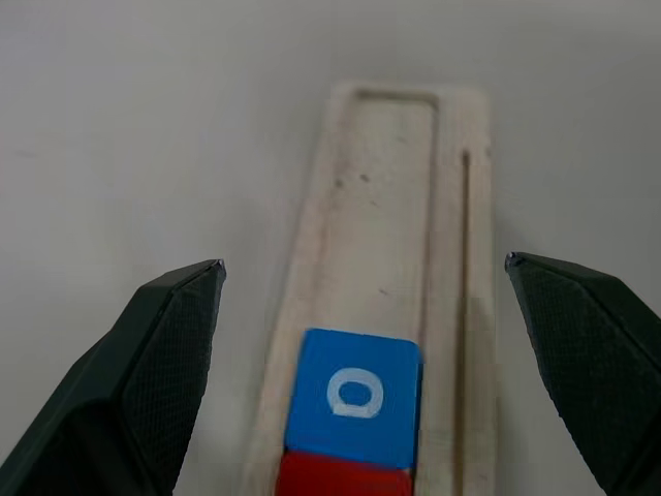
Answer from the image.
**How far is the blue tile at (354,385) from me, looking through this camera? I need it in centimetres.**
10.1 centimetres

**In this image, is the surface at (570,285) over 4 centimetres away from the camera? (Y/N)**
Y

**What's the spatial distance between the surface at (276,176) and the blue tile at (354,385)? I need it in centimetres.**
7.6 centimetres

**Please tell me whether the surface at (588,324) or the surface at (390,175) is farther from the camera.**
The surface at (390,175)

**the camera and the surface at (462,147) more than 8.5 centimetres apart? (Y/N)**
Y

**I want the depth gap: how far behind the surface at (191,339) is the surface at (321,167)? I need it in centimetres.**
6.1 centimetres

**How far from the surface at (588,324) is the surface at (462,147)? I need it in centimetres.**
8.5 centimetres

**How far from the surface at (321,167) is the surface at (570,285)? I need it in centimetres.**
8.9 centimetres

